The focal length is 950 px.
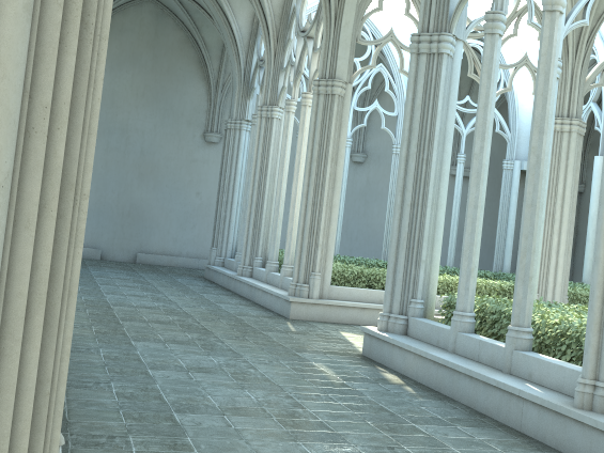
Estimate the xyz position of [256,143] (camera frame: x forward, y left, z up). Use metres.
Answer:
(20.57, 0.99, 1.80)

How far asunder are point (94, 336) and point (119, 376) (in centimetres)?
265

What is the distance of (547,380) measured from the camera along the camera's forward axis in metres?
8.15

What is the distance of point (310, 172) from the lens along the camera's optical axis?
52.9 ft

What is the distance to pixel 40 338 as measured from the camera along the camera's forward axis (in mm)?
2382

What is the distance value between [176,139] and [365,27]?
22.2 feet

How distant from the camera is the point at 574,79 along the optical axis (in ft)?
56.5

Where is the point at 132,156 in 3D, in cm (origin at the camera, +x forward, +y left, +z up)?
(2785, 493, 205)

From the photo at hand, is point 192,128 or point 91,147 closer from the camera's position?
point 91,147

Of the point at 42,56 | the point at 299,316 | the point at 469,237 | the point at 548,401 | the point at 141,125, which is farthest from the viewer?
the point at 141,125

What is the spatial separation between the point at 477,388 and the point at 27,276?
22.9 ft

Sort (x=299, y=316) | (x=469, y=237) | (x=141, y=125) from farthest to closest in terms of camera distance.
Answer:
(x=141, y=125) > (x=299, y=316) > (x=469, y=237)

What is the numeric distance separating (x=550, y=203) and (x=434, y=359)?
330 inches

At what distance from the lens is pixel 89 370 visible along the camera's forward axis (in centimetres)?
881

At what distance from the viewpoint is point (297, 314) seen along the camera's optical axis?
51.8ft

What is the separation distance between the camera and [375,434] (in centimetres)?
725

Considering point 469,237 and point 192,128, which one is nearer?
point 469,237

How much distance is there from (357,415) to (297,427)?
905mm

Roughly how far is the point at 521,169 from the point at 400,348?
16358 mm

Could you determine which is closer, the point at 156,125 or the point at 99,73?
the point at 99,73

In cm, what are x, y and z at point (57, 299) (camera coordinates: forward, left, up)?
(243, 62, -18)

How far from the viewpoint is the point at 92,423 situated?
6.66 m

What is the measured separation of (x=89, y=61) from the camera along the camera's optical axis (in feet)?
7.99
